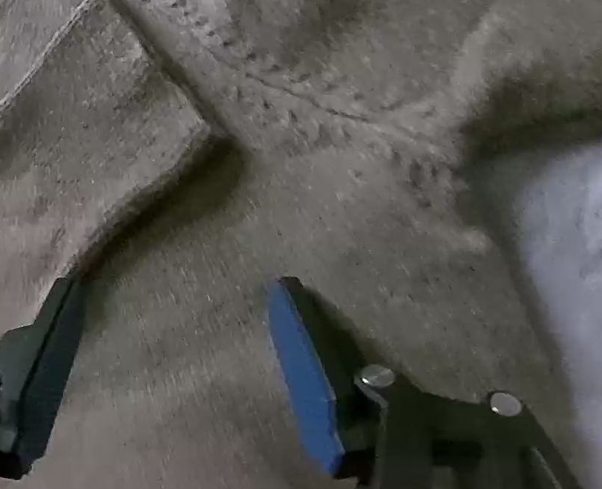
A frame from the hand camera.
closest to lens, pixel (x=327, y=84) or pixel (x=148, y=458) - pixel (x=327, y=84)
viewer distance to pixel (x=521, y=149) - 101 mm
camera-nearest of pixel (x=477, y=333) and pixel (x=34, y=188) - pixel (x=477, y=333)
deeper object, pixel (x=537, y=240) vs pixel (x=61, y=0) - pixel (x=61, y=0)
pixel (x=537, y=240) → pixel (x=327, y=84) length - 66 mm
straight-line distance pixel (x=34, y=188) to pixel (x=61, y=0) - 79 mm
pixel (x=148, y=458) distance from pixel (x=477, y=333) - 112 mm
